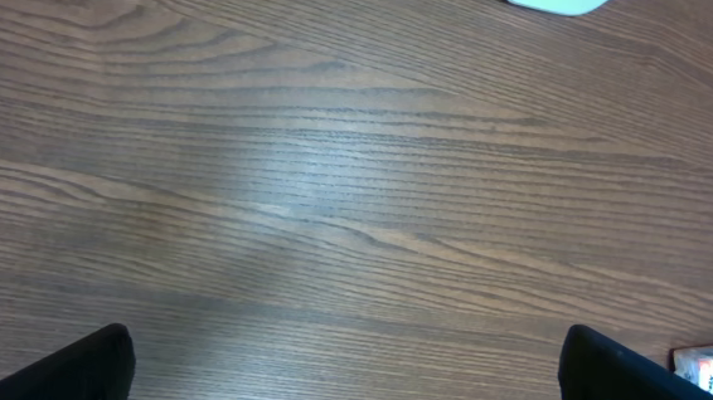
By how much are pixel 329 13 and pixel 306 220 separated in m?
0.160

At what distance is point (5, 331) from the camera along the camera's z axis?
0.252 metres

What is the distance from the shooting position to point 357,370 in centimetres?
32.1

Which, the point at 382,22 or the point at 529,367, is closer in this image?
the point at 382,22

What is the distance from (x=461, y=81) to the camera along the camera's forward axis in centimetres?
34.6

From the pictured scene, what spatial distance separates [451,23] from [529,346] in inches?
11.37

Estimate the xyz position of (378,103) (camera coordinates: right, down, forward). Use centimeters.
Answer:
(1.7, -7.6, 32.5)

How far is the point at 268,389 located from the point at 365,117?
22.0cm

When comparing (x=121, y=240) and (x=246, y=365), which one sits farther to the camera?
(x=246, y=365)

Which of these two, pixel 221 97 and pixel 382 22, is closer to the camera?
pixel 221 97

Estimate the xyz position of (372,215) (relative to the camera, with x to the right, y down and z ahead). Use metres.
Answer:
(0.012, 0.012, 0.324)

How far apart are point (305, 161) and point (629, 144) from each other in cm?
31.2

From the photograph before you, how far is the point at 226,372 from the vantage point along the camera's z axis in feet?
0.959

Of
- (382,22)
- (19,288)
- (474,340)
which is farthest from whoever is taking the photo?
(474,340)

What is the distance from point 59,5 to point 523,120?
0.361 metres

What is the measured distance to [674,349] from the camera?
418mm

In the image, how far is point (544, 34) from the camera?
0.369m

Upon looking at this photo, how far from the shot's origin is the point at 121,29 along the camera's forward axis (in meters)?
0.271

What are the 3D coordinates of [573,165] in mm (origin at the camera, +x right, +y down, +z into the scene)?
(198, -31, 380)

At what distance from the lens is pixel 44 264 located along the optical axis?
258 millimetres

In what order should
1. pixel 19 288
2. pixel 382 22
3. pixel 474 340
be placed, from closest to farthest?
pixel 19 288, pixel 382 22, pixel 474 340

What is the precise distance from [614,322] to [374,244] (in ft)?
0.835

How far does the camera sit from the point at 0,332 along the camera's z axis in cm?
25.1
